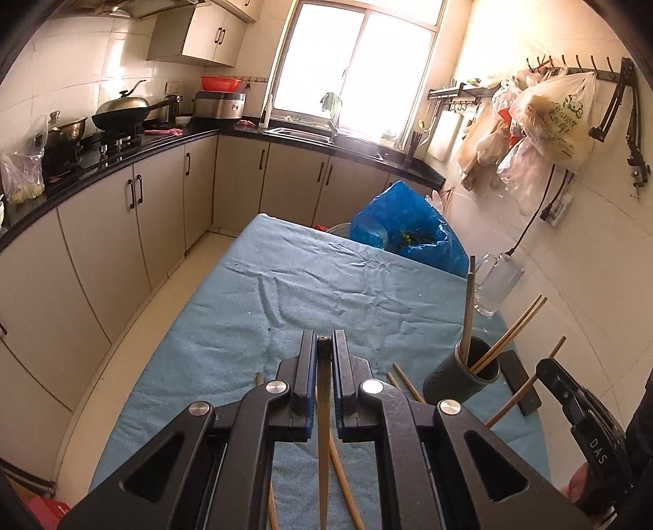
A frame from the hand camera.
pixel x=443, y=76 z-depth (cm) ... 134
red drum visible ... no
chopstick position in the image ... x=323, y=428
